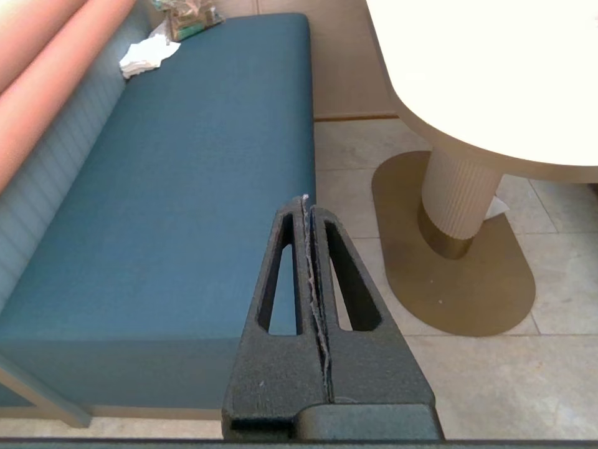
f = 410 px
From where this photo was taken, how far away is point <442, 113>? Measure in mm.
403 mm

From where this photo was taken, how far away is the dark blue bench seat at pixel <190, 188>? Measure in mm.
748 mm

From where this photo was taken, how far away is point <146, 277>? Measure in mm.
610 mm

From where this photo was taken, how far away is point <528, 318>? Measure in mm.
1124 mm

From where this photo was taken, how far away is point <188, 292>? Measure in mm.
585 mm

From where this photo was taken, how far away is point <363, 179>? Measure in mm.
1480 mm

